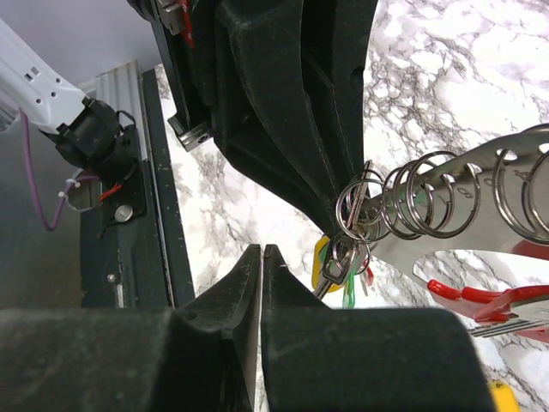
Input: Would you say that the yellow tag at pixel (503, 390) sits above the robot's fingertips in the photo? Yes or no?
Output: No.
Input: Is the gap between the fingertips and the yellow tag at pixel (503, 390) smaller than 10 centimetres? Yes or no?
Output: No.
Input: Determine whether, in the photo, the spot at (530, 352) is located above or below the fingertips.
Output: Below.
